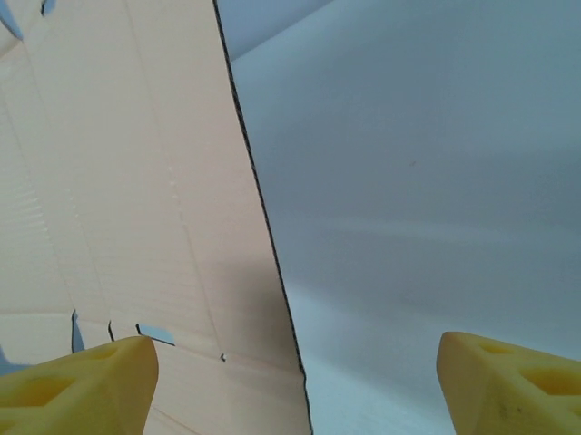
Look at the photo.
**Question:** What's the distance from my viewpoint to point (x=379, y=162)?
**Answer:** Maybe 32.2 cm.

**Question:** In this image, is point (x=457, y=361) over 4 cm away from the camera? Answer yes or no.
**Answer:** Yes.

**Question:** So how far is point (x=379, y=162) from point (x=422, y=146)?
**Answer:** Estimated: 4.1 cm.

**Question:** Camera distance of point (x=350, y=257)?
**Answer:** That's 30.0 cm.

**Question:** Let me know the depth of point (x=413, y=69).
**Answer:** Depth: 33.9 cm.

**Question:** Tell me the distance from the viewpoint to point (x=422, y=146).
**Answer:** It's 29.4 cm away.

